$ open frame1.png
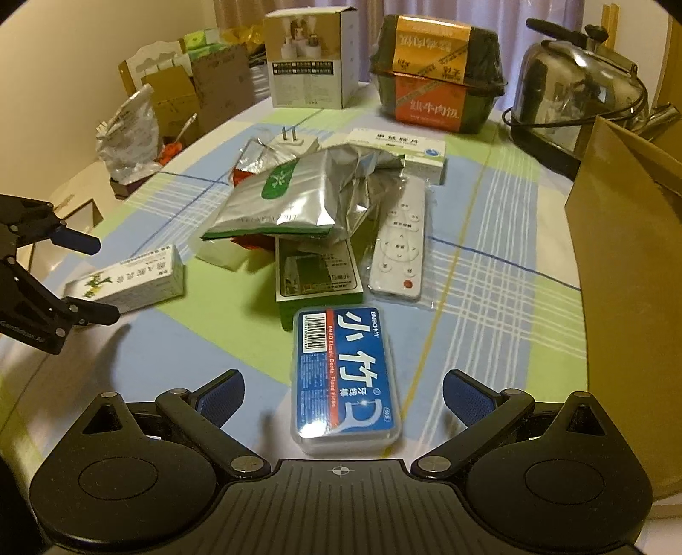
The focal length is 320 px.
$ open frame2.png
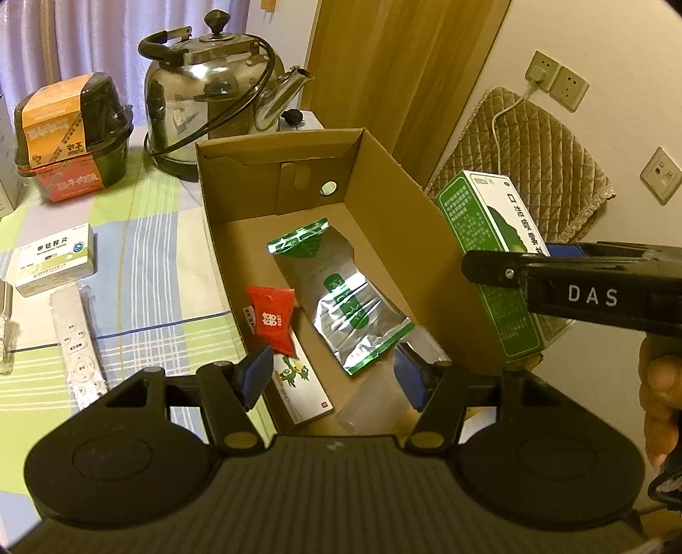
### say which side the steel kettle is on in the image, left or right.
left

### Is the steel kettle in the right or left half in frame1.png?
right

